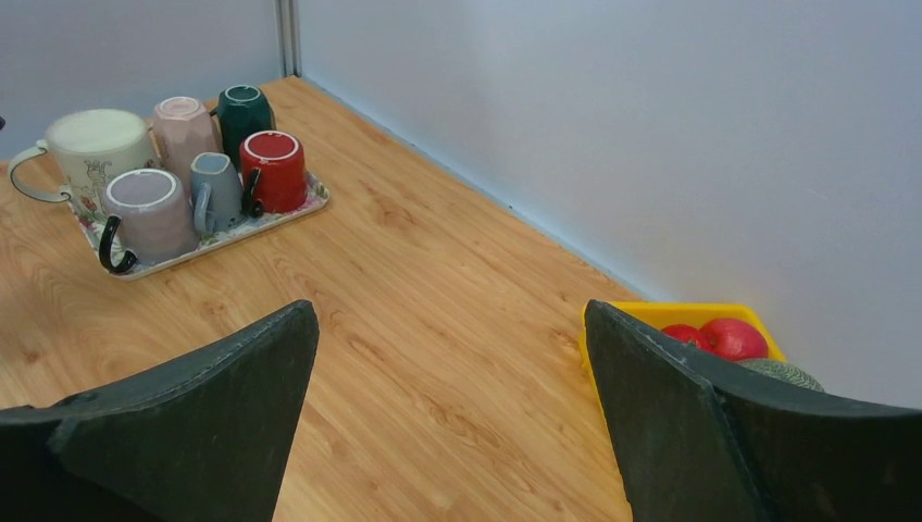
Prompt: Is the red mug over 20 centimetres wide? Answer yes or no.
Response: No

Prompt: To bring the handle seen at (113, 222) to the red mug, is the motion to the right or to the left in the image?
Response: Right

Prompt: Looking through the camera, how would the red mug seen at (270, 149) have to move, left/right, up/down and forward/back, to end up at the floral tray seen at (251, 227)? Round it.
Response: Left by 3 centimetres; down by 11 centimetres; forward by 1 centimetre

